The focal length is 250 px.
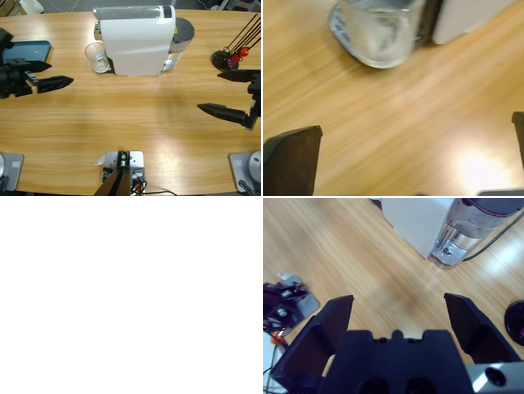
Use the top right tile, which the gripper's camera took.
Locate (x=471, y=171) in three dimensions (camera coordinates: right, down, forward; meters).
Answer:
(0.086, 0.080, 0.261)

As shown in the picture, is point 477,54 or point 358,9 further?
point 477,54

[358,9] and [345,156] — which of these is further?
[345,156]

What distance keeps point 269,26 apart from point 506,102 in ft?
0.941

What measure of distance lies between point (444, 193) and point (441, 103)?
0.102 meters

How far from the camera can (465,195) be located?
251 mm

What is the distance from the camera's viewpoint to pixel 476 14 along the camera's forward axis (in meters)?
0.297

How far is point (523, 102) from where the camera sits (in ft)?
0.965

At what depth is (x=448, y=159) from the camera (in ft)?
0.868

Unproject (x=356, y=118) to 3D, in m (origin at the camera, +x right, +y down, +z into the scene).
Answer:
(-0.040, 0.023, 0.278)

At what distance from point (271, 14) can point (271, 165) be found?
0.279 m

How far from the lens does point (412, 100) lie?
28.9 cm

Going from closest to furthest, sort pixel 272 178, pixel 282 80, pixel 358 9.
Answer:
pixel 272 178 → pixel 358 9 → pixel 282 80

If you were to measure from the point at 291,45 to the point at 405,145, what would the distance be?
0.170 metres

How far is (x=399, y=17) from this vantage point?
0.206 m

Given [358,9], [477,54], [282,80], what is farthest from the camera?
[477,54]

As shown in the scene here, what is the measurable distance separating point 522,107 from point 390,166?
174 mm

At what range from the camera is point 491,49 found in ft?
1.043

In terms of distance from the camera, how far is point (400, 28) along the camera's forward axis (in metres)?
0.221

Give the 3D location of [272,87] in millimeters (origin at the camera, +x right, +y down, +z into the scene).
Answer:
(-129, -10, 285)

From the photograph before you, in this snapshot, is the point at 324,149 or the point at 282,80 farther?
the point at 282,80

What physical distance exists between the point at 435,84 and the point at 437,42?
4.8cm

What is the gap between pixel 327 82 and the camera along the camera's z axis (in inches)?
11.45
